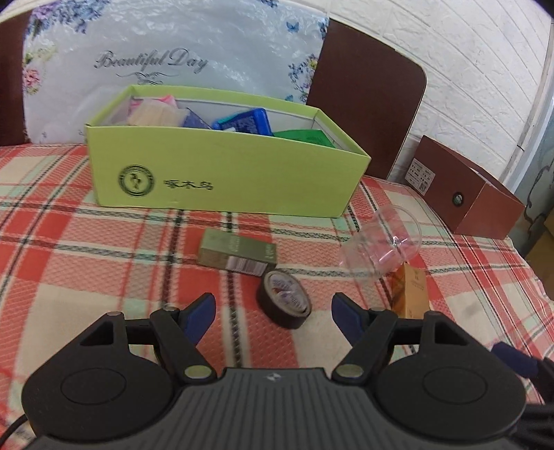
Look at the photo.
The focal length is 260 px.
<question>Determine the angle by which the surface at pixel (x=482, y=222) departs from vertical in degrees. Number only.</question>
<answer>0</answer>
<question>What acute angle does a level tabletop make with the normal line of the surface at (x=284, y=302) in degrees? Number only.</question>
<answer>88</answer>
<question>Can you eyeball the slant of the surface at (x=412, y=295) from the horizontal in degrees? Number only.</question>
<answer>1</answer>
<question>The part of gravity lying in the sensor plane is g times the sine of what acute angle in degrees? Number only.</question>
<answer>52</answer>
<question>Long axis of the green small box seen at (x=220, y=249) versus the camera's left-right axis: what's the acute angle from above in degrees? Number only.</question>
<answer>1</answer>
